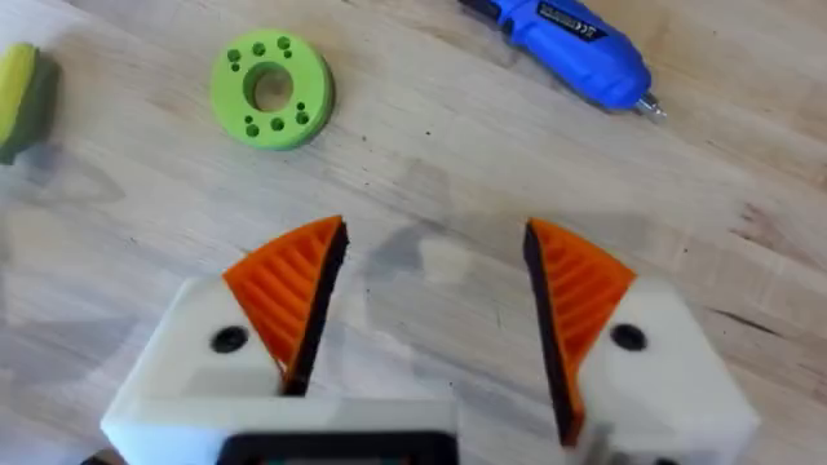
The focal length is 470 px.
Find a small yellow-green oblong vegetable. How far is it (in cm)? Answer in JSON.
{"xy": [20, 85], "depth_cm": 34.8}
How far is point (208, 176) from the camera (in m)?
0.371
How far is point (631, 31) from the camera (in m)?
0.363
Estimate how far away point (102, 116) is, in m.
0.373
